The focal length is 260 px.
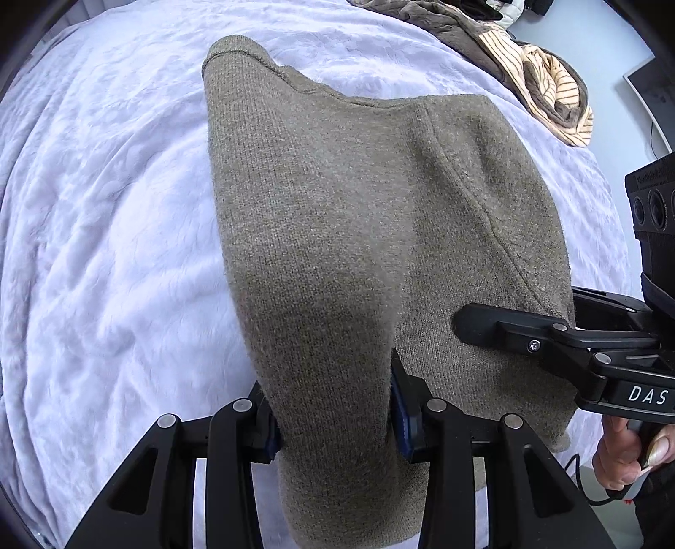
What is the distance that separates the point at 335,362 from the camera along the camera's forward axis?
0.243 ft

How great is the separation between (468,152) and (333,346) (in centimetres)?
22.0

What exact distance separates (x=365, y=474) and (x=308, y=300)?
0.062 meters

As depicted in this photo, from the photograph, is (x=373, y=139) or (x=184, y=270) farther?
(x=184, y=270)

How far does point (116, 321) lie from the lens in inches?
8.53

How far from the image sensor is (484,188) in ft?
0.604

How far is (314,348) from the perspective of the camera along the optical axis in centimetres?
7.3

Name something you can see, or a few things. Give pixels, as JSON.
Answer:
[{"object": "white bedspread", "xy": [105, 232]}, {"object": "olive sweater", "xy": [359, 202]}]

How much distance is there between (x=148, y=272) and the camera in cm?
23.3

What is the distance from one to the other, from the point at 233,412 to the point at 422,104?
28.0 cm

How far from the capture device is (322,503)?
6.8 centimetres

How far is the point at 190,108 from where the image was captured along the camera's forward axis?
258 millimetres

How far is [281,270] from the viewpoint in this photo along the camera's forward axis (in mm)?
73

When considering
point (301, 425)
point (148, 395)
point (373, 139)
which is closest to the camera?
point (301, 425)

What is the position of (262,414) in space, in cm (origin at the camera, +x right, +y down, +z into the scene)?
(-2.4, 4.0, 7.3)

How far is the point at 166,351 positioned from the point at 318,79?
1.365ft

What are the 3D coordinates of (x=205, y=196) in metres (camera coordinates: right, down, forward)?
(-0.149, -0.102, 0.252)

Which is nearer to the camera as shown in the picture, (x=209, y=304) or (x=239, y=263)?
(x=239, y=263)
